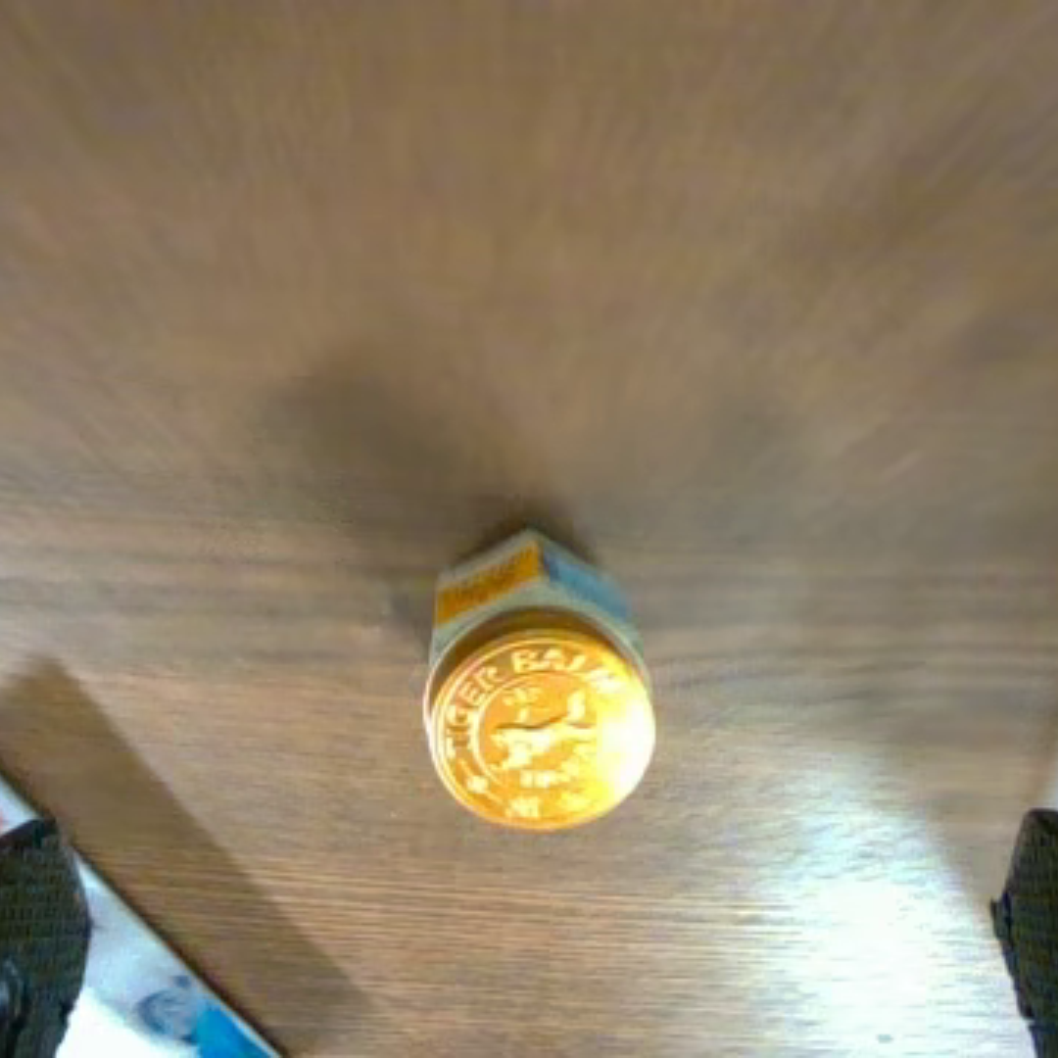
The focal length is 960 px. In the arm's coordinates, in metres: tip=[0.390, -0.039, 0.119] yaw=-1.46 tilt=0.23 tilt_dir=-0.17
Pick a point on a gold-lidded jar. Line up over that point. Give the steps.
Gold-lidded jar: pixel (539, 706)
Going straight down, the gripper lands at: (519, 617)
Offset right in the picture ≈ 0.003 m
Offset up in the picture ≈ -0.014 m
Picture right, in the arm's axes = (cos(yaw), sin(yaw)) = (cos(-1.46), sin(-1.46)) = (0.111, -0.994)
Picture up, in the arm's axes = (-sin(yaw), cos(yaw)) = (0.994, 0.111)
Move = offset right × picture right + offset up × picture up = 0.003 × (0.111, -0.994) + (-0.014) × (0.994, 0.111) = (-0.014, -0.005) m
Target = tip + move = (0.390, -0.039) + (-0.014, -0.005) = (0.376, -0.044) m
Distance to move = √((-0.014)² + (-0.005)²) = 0.015 m
Lined up already (within 0.02 m)? 0.015 < 0.02, so yes
